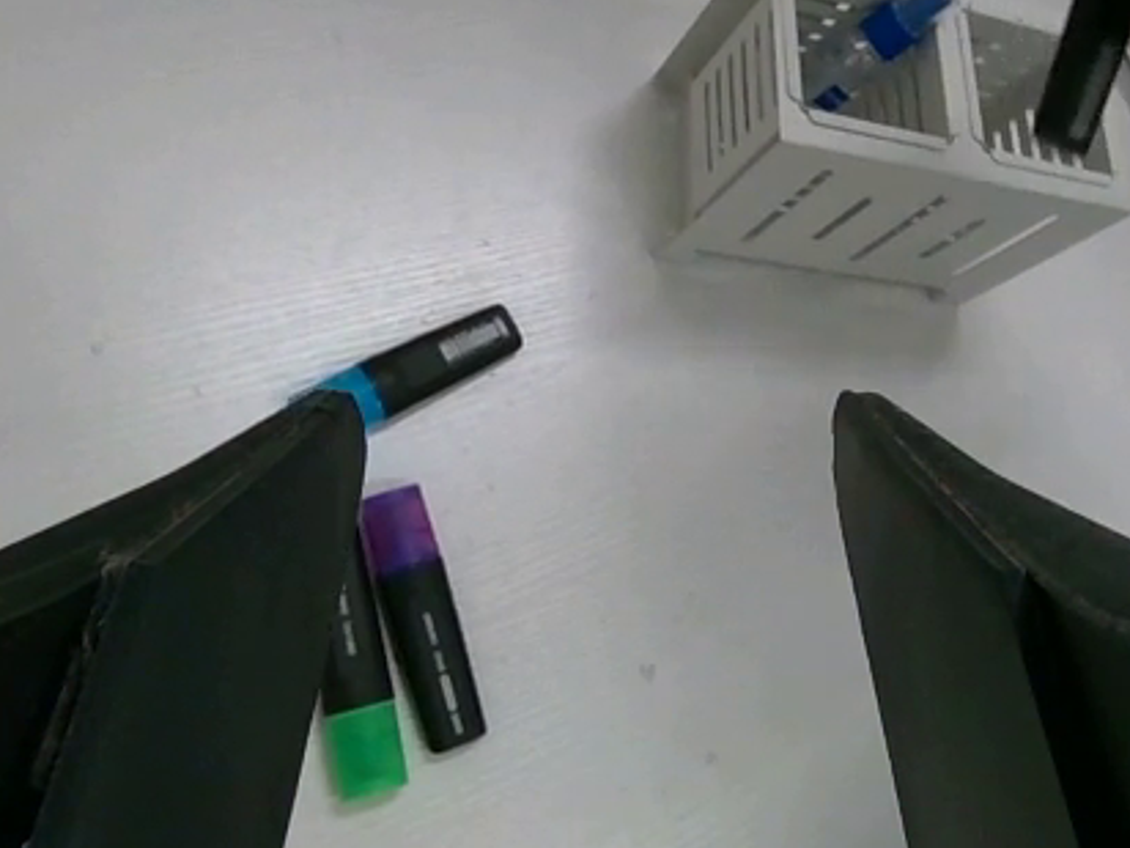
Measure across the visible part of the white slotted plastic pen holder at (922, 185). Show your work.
Real size ≈ 22.8 cm
Opposite edges: (662, 86), (1115, 158)
Apparent size = sqrt((1115 - 662)^2 + (158 - 86)^2) = 459 px
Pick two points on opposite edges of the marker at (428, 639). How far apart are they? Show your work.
Real size ≈ 10.3 cm
Opposite edges: (384, 491), (460, 744)
Apparent size = sqrt((460 - 384)^2 + (744 - 491)^2) = 264 px
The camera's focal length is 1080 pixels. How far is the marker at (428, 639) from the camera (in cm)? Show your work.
Distance from the camera = focal length * real size / apparent size = 1080 * 10.3 / 264 = 42.1 cm
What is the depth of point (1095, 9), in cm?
34.5
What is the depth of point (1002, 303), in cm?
61.8
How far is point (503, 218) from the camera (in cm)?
51.4
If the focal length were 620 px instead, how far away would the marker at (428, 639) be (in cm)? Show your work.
Distance from the camera = focal length * real size / apparent size = 620 * 10.3 / 264 = 24.2 cm
